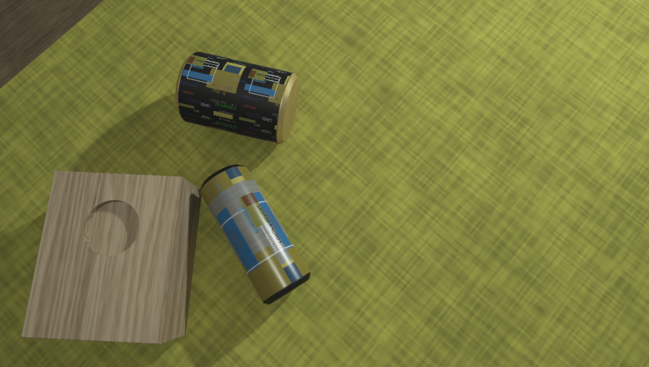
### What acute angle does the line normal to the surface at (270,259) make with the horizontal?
86 deg

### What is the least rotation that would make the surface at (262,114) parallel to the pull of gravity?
53 deg

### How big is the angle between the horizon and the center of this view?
77 deg

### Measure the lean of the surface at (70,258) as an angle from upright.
90 deg

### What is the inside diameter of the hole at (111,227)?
2in

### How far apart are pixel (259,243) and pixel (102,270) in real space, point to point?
5in

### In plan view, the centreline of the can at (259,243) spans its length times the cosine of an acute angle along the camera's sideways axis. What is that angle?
58 deg

